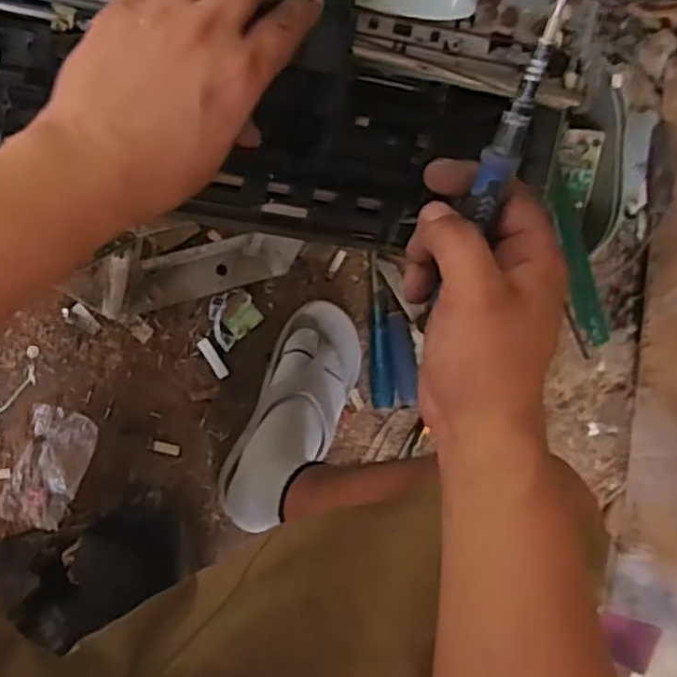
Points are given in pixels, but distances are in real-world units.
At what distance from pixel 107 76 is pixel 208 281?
525 millimetres

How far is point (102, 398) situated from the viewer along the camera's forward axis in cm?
76.7

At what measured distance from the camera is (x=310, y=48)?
0.35 metres

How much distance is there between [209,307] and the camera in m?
0.81

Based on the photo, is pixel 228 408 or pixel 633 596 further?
pixel 633 596

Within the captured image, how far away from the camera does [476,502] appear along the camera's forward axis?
318 mm

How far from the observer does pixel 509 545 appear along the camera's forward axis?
1.029 ft

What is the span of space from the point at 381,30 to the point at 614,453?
2.367ft

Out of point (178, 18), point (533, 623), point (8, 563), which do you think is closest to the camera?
point (178, 18)

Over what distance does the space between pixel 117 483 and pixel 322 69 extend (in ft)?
1.87

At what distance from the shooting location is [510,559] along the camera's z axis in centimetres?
31.5

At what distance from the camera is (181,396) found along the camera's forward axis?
2.615 feet

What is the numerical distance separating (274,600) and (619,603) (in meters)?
0.69

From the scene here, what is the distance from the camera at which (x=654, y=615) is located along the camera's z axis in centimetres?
92.3

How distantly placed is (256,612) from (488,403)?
0.21 metres

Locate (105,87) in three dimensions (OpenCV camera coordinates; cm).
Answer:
(-9.8, -10.4, 27.5)

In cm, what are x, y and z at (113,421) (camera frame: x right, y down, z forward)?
(-26.8, 9.9, 76.9)

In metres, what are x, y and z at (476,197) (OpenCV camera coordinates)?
(0.059, -0.063, 0.327)

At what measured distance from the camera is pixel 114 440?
2.524ft

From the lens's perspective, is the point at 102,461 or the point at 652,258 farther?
the point at 652,258

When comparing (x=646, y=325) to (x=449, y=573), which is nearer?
(x=449, y=573)

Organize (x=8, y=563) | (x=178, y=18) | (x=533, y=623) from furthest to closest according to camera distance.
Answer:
(x=8, y=563), (x=533, y=623), (x=178, y=18)

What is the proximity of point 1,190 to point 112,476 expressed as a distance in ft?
1.91
